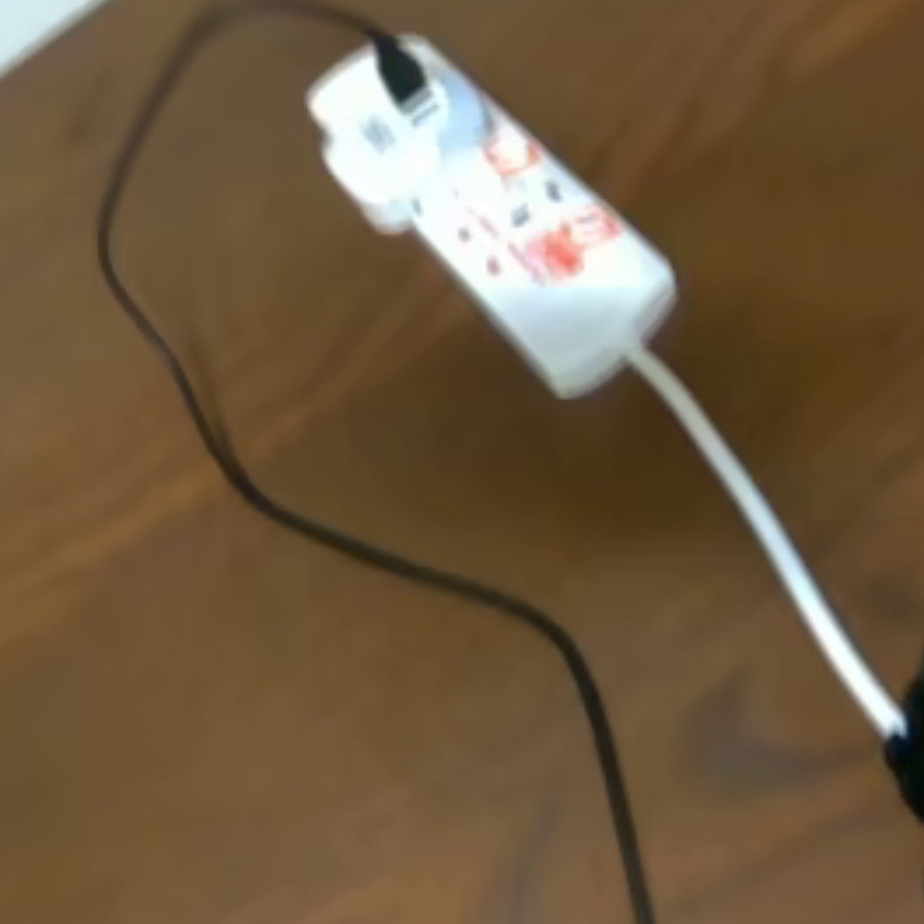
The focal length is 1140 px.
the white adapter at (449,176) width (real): 6.8 cm
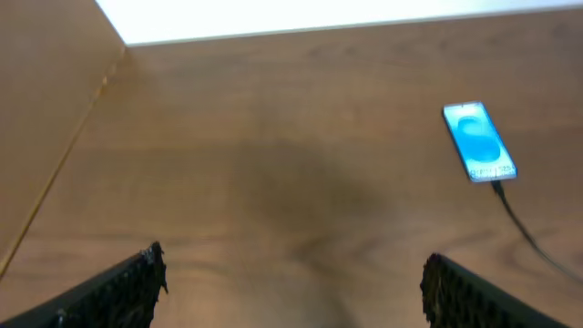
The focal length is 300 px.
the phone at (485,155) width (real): 7.7 cm
